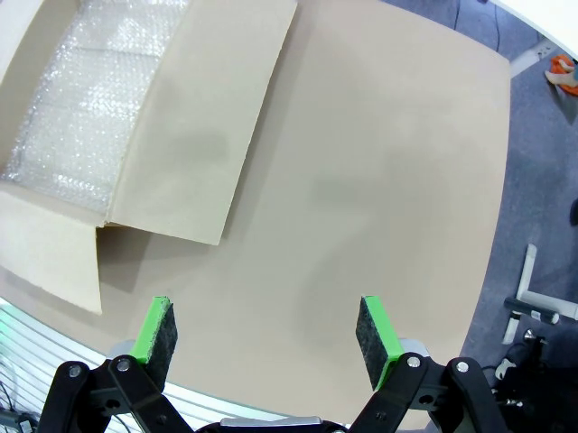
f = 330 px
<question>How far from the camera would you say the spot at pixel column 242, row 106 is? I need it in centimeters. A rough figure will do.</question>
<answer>Its depth is about 34 centimeters.</answer>
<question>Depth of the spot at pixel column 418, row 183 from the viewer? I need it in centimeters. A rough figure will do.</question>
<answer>39 centimeters from the camera.</answer>
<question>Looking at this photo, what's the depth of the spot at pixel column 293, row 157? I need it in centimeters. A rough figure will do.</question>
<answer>Looks like 39 centimeters.</answer>
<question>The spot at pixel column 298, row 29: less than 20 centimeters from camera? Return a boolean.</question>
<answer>False</answer>
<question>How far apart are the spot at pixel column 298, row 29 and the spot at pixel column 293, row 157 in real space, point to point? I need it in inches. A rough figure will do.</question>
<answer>I'd say 7 inches.</answer>
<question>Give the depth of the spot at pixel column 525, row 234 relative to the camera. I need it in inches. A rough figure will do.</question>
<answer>Looks like 49 inches.</answer>
